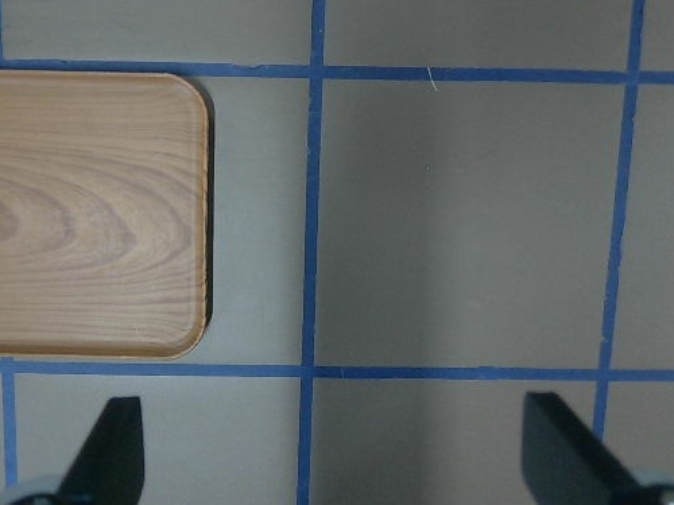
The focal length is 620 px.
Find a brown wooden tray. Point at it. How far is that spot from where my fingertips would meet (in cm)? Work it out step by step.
Where the fingertips would meet: pixel (328, 410), depth ≈ 16.0 cm
Brown wooden tray: pixel (26, 208), depth ≈ 48.8 cm
Forward = object depth - fingertip depth = 48.8 - 16.0 = 32.8 cm
Right of the fingertips ≈ -21.0 cm
Down from the fingertips ≈ -4.1 cm
Total distance = √(forward² + right² + down²) = √(32.8² + (-21.0)² + (-4.1)²) = 39.2 cm
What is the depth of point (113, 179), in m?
0.486
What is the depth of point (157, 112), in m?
0.479
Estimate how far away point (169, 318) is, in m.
0.499
